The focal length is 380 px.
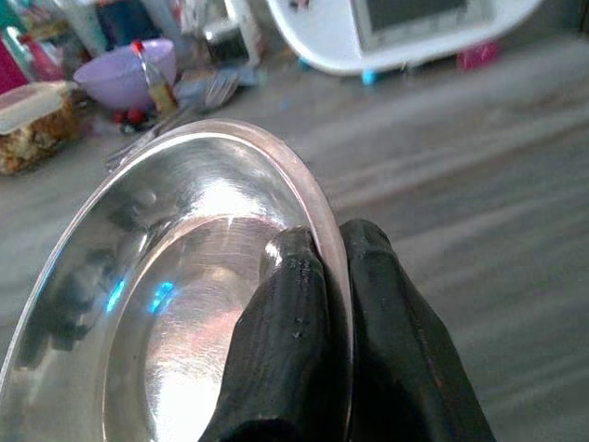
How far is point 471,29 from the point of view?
325 millimetres

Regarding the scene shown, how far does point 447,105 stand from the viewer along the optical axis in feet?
0.949

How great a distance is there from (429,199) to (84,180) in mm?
323

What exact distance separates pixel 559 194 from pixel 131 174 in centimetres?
19.8

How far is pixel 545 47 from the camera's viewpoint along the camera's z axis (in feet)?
1.050

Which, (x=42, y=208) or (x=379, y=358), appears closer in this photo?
(x=379, y=358)

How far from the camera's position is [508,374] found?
0.416 feet

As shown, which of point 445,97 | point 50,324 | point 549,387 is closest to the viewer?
point 549,387

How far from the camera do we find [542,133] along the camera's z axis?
228 millimetres

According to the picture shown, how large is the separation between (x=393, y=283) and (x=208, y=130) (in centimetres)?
8.5

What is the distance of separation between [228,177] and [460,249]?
110mm

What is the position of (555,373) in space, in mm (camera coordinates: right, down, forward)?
(85, 50, 123)

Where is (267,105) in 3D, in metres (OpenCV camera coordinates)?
(-0.028, -0.120, 0.392)

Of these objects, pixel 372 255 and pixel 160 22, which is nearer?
pixel 372 255

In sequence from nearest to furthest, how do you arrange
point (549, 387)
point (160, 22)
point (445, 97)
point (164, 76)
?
point (549, 387)
point (445, 97)
point (164, 76)
point (160, 22)

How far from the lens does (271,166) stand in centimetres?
10.7

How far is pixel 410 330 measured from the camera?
0.061 metres

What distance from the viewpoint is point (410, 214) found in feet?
0.663

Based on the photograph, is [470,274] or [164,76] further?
[164,76]

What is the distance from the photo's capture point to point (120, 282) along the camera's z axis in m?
0.162

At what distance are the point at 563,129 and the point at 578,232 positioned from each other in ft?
0.306

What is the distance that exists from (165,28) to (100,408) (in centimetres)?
57.1

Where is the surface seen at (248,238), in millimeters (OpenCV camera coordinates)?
(-17, 7, 142)
